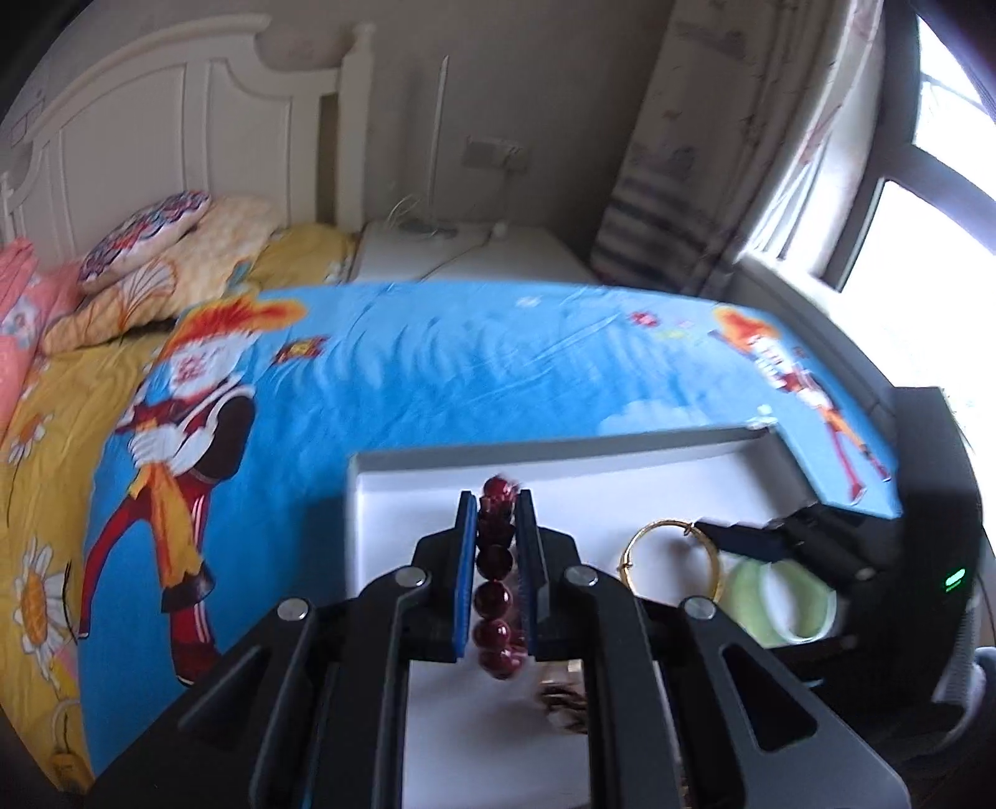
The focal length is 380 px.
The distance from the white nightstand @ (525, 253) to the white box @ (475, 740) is 88.6 cm.
